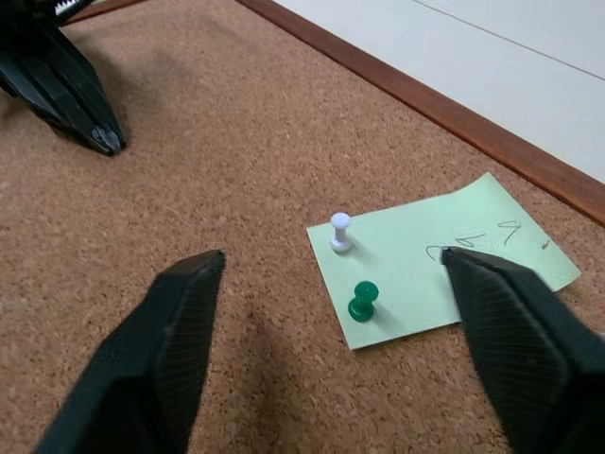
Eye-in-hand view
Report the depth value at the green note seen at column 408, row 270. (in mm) 128 millimetres
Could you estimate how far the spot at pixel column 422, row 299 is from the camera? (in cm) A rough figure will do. 12 centimetres
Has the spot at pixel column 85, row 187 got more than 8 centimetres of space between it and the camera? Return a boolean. true
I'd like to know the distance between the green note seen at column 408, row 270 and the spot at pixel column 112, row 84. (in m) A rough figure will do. 0.19 metres
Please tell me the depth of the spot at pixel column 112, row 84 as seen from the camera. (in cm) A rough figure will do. 21 centimetres
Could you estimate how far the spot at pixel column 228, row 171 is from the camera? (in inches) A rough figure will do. 6 inches
